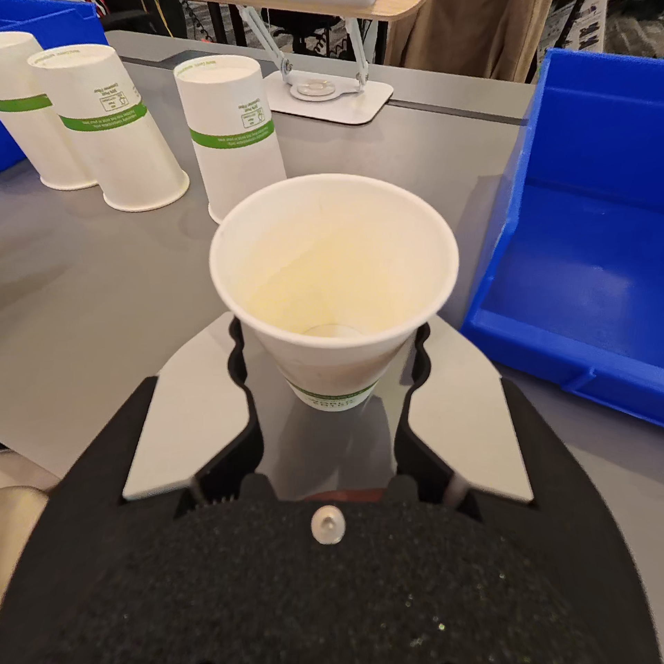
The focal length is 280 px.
Compare the depth of the spot at 184,280 and the spot at 581,178; which is closer to the camera?
Answer:
the spot at 184,280
Can you estimate how far the grey table @ 90,287 is from the blue bin @ 592,251?
Answer:
roughly 0.444 metres
Quick one: how much further out is the blue bin @ 592,251 than the spot at 142,526?
Answer:
roughly 0.203 metres
So how far away from us is the spot at 102,327 in this picture?
Answer:
roughly 0.212 metres
quick q: the spot at 203,18 farther from cam than the spot at 659,98? Return a boolean.
Answer:
true
Could you estimate how far the grey table @ 90,287 is from the camera?
Answer:
roughly 0.234 metres
The spot at 15,395 — depth?
Answer:
roughly 0.183 metres
